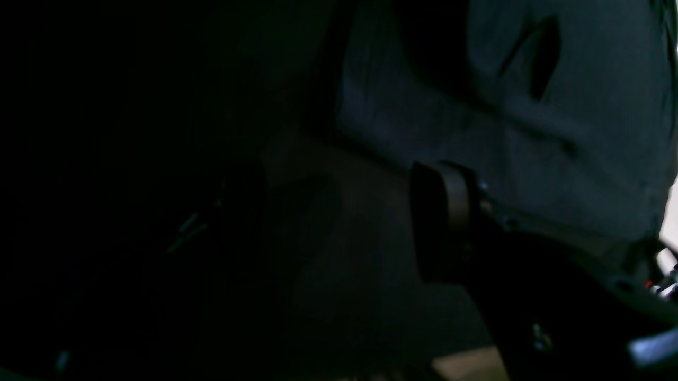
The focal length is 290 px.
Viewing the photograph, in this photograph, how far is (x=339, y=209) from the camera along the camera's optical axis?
0.488 feet

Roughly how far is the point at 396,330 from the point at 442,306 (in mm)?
42

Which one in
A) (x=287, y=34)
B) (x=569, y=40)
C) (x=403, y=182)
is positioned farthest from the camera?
(x=569, y=40)

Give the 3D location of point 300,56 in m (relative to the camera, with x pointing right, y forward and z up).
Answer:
(-0.019, 0.123, 0.058)

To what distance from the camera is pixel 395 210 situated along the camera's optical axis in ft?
0.548

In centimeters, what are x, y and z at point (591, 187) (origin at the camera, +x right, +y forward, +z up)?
(25.3, 29.1, 0.6)

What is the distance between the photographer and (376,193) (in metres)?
0.158

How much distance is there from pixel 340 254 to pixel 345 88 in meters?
0.085

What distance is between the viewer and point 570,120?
0.823 ft

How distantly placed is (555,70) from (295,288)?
255 millimetres

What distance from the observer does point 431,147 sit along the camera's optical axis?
171 mm

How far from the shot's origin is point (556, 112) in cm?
23.7

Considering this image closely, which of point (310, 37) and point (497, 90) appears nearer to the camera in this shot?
point (310, 37)

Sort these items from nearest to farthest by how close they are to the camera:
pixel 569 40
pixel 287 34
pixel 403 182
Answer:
1. pixel 287 34
2. pixel 403 182
3. pixel 569 40

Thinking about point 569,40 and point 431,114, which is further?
point 569,40

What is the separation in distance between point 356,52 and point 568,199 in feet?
0.843

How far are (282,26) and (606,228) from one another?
15.62 inches

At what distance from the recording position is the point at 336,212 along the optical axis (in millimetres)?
148

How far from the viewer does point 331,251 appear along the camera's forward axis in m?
0.151

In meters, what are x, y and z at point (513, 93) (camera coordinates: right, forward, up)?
(0.119, 0.202, 0.071)

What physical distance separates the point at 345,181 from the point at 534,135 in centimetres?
17.2

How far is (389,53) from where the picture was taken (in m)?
0.145

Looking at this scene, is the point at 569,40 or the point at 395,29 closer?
the point at 395,29
